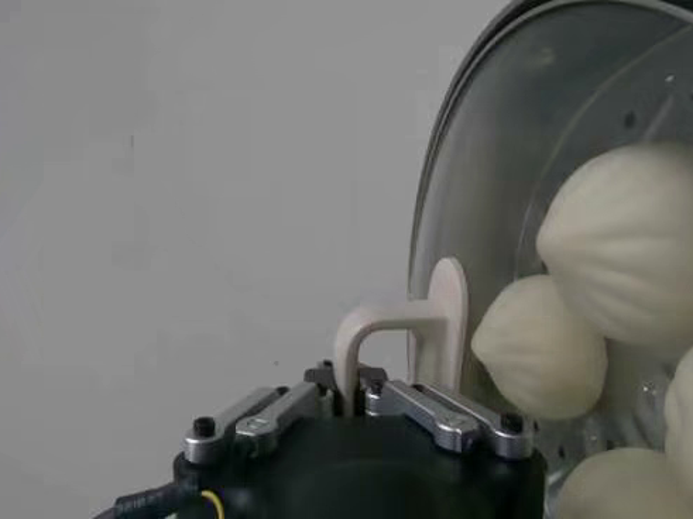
Which is nearest the camera out of pixel (597, 416) and pixel (568, 251)?

Pixel (568, 251).

which is nearer, pixel (333, 436) or pixel (35, 219)

Pixel (333, 436).

Seen from the camera, which is farther off, pixel (690, 450) or pixel (188, 284)?

Pixel (188, 284).

depth of pixel (16, 182)

Around 433 millimetres.

how far pixel (35, 219) from pixel (333, 436)

Around 420 millimetres.

